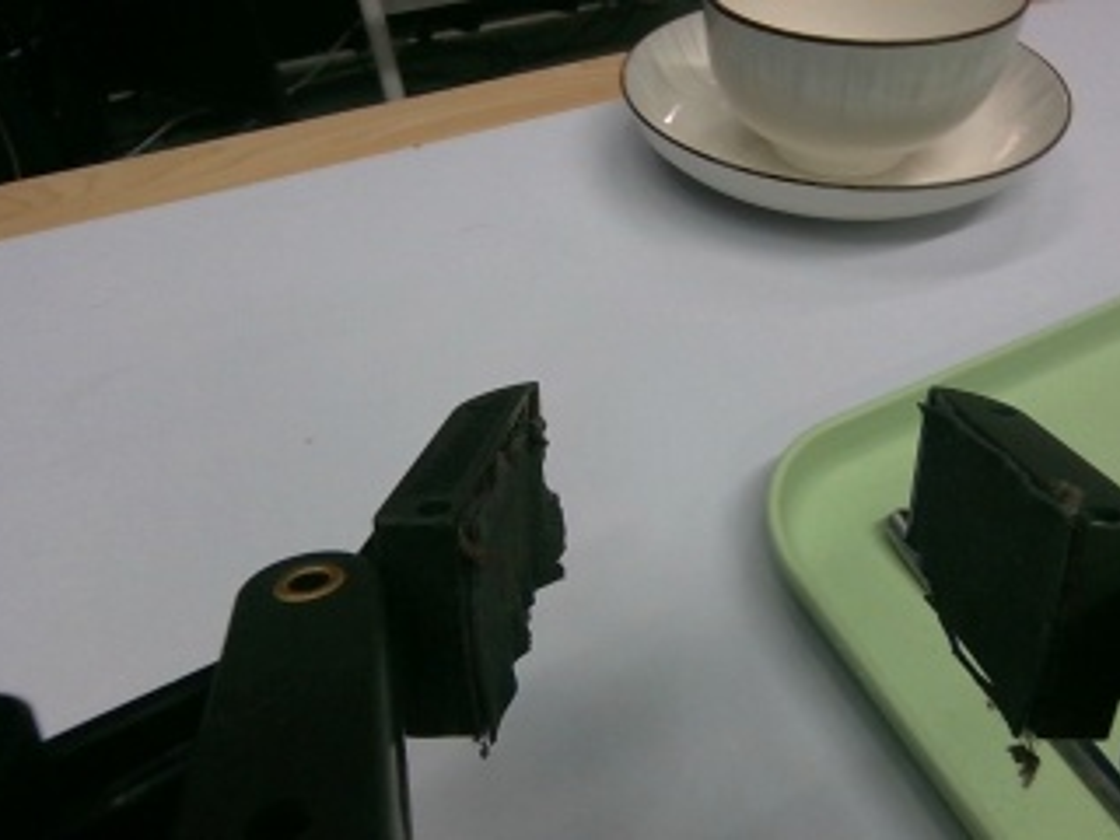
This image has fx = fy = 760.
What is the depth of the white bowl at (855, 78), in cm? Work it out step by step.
Real size ~ 9.3 cm
Edges: (722, 87), (992, 87)
Size in the image = 992 - 722 = 270 px
Distance = focal length * real size / size in the image = 760 * 9.3 / 270 = 26.2 cm
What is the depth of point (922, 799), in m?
0.15
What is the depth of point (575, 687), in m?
0.17
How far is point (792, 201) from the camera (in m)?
0.27
